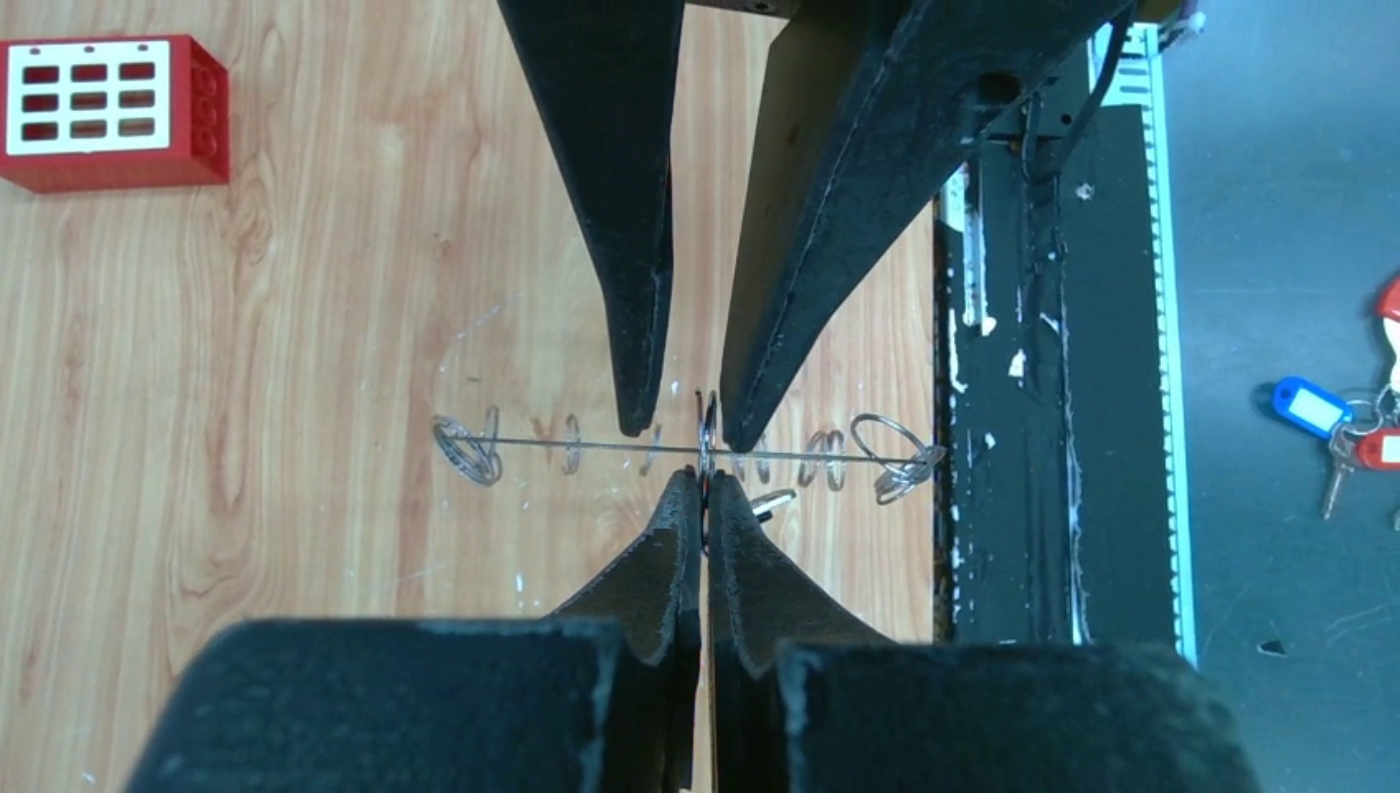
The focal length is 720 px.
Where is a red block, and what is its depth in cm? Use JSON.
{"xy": [114, 103], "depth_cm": 34.0}
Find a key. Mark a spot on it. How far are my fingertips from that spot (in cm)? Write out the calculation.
Where the fingertips would meet: at (706, 487), depth ≈ 14.9 cm
Key: at (1314, 408), depth ≈ 38.3 cm
Forward = object depth - fingertip depth = 38.3 - 14.9 = 23.4 cm
Right of the fingertips ≈ 32.8 cm
Down from the fingertips ≈ -1.5 cm
Distance = √(forward² + right² + down²) = √(23.4² + 32.8² + (-1.5)²) = 40.3 cm
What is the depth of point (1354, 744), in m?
0.370
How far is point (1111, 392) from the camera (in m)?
0.383
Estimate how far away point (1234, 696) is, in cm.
36.9
